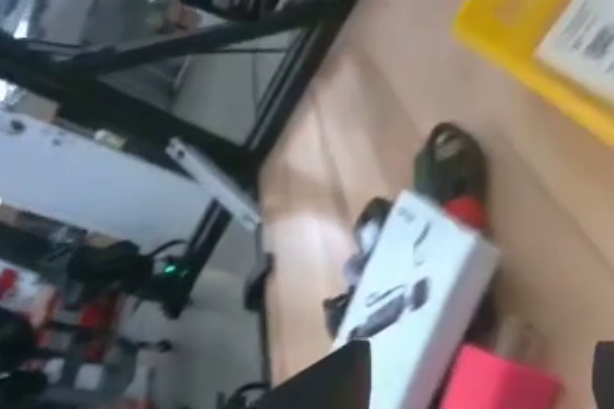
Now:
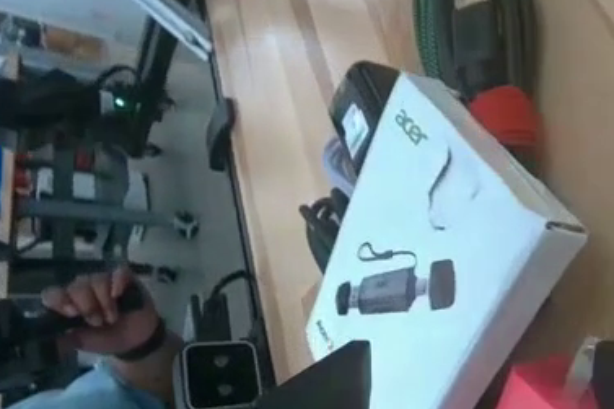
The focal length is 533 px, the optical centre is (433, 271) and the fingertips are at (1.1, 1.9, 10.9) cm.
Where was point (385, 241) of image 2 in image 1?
[384, 287]
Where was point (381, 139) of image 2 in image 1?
[387, 227]
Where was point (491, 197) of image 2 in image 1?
[447, 235]
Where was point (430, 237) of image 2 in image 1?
[414, 271]
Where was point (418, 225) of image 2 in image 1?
[407, 267]
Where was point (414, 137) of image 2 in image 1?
[408, 220]
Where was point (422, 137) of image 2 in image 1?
[412, 218]
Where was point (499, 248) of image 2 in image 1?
[452, 259]
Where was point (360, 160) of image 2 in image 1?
[372, 249]
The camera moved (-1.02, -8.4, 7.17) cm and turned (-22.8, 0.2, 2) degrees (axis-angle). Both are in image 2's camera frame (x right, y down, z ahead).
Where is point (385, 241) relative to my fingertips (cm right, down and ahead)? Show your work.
Same point in image 1: (384, 287)
Lens distortion: small
Without the rotation = (384, 287) rotated by (22.8, -0.2, -2) degrees = (375, 67)
Disparity in y = 67 - 241 = -174 px
Pixels from centre = 67 - 271 = -204 px
Depth = (focal length * move down - pixels from centre * move ahead) / disparity = (533 * (-8.4) - (-204) * 7.17) / (-174) = (-4477.2 - (-1462.68)) / (-174) = -3014.52 / (-174) = 17.3 cm
Right of the camera = (x - centre x) * depth / focal length = (385 - 433) * 17.3 / 533 = -1.6 cm
Down from the camera = (y - centre y) * depth / focal length = (241 - 271) * 17.3 / 533 = -1.0 cm
From the fingertips = (right, down, depth) - fingertips = (-1.6, -1.0, 17.3) - (1.1, 1.9, 10.9) = (-2.7, -2.9, 6.4) cm
If I closed now, would that point be between the fingertips? no
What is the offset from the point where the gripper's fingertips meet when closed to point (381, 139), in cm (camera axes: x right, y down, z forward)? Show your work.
Same point in image 1: (387, 227)
Lens distortion: small
Without the rotation = (387, 227) rotated by (22.8, -0.2, -2) degrees = (374, -5)
Disparity in y = -5 - 139 = -144 px
Pixels from centre = -5 - 271 = -276 px
Depth = (focal length * move down - pixels from centre * move ahead) / disparity = (533 * (-8.4) - (-276) * 7.17) / (-144) = (-4477.2 - (-1978.92)) / (-144) = -2498.28 / (-144) = 17.3 cm
Right of the camera = (x - centre x) * depth / focal length = (381 - 433) * 17.3 / 533 = -1.7 cm
Down from the camera = (y - centre y) * depth / focal length = (139 - 271) * 17.3 / 533 = -4.3 cm
From the fingertips = (right, down, depth) - fingertips = (-1.7, -4.3, 17.3) - (1.1, 1.9, 10.9) = (-2.8, -6.2, 6.4) cm
If I closed now, would that point be between the fingertips? no
